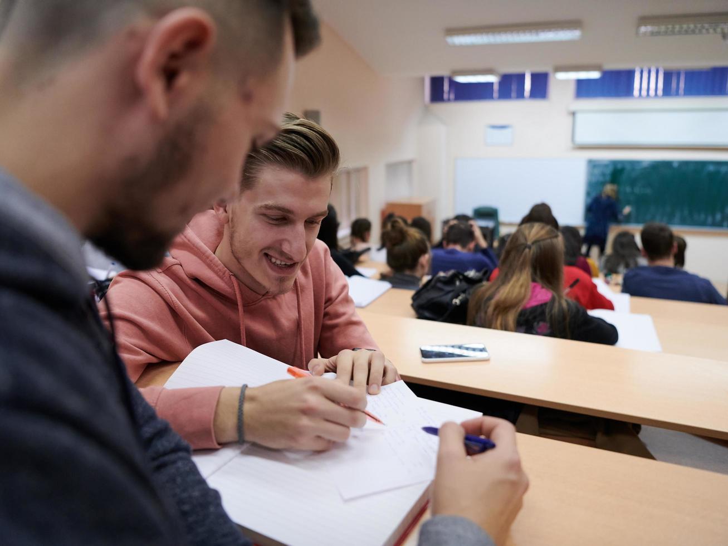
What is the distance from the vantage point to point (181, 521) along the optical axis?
619 mm

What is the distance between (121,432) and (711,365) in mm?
1892

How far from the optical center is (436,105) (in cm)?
900

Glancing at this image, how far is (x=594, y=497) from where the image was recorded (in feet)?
2.97

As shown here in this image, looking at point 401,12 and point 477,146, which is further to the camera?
point 477,146

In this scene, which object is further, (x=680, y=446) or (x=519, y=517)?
(x=680, y=446)

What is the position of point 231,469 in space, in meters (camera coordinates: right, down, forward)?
(-0.20, 0.29, 0.80)

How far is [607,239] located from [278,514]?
824 cm

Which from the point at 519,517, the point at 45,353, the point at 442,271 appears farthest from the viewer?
the point at 442,271

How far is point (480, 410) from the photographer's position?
195cm

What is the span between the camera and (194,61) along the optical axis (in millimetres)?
419

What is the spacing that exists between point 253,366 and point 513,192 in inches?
320

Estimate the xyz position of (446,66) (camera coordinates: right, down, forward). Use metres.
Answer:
(0.98, -2.44, 6.45)

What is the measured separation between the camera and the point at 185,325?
1236 millimetres

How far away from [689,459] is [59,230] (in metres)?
2.87

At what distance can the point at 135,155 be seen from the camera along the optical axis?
0.42 metres

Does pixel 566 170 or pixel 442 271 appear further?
pixel 566 170

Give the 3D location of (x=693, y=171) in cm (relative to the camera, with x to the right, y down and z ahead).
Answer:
(453, -140, 762)

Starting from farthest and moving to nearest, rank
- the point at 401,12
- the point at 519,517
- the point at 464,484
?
the point at 401,12 → the point at 519,517 → the point at 464,484

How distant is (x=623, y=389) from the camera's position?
1.58 m

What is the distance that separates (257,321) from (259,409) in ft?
1.76

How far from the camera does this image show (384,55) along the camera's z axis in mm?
6499

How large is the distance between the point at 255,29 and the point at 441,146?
28.7 ft
